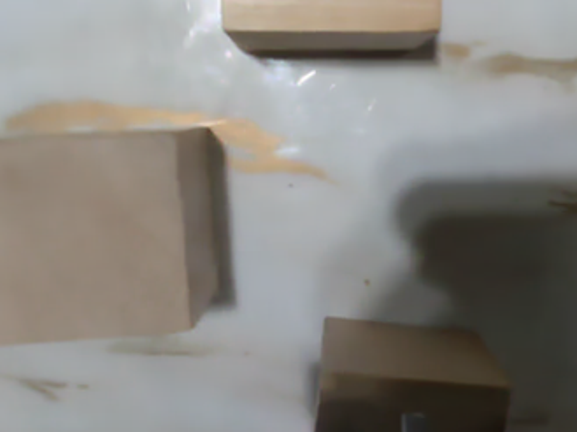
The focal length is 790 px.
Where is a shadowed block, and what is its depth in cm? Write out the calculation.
Location: (400, 371)
Edges: (320, 387), (507, 403)
Span in pixels = sqrt((507 - 320)^2 + (403 - 387)^2) = 188 px
Real span: about 5.6 cm
Depth = focal length * real span / span in pixels = 790 * 5.6 / 188 = 23.5 cm
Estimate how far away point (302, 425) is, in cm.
29.9
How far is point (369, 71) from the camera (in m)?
0.279
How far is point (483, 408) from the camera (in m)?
0.238
